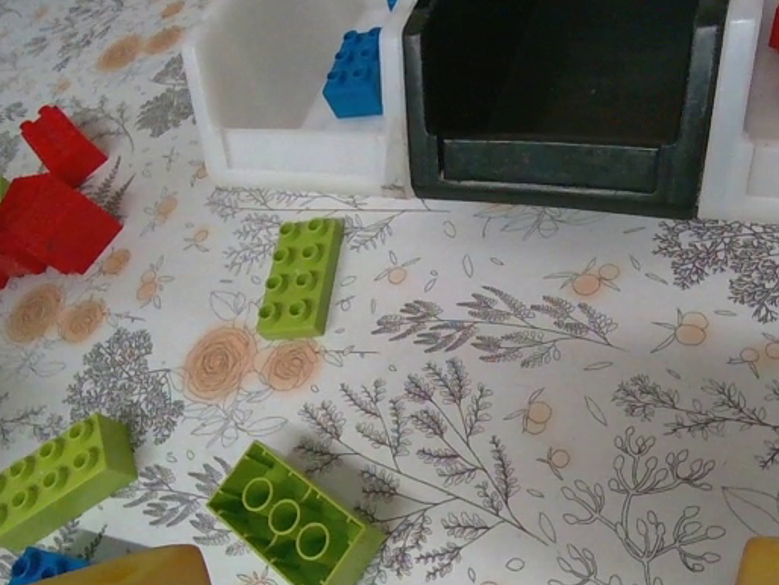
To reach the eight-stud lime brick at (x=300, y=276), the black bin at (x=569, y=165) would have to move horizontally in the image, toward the left.
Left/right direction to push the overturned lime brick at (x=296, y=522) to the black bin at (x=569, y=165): right.
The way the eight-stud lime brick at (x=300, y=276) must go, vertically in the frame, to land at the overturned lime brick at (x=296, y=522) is down.
